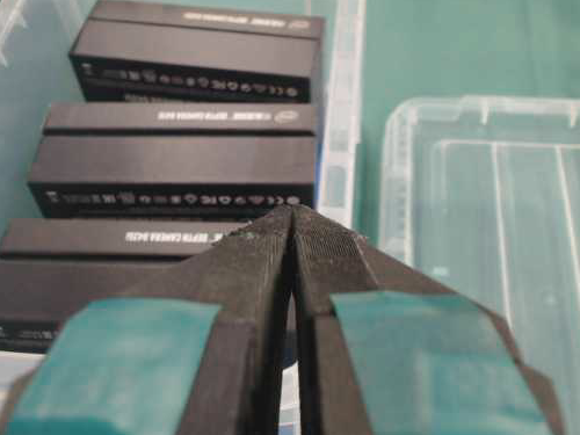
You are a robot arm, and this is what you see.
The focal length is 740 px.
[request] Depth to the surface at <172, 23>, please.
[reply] 43.5 centimeters
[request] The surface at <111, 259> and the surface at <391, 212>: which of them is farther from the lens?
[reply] The surface at <391, 212>
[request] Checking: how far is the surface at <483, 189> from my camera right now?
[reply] 49.9 centimeters
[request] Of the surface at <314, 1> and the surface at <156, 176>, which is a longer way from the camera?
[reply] The surface at <314, 1>
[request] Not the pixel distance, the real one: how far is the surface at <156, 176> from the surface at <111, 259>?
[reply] 4.9 centimeters
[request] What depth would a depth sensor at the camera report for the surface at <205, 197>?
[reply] 37.4 centimeters
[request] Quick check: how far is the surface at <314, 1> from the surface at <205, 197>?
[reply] 17.4 centimeters
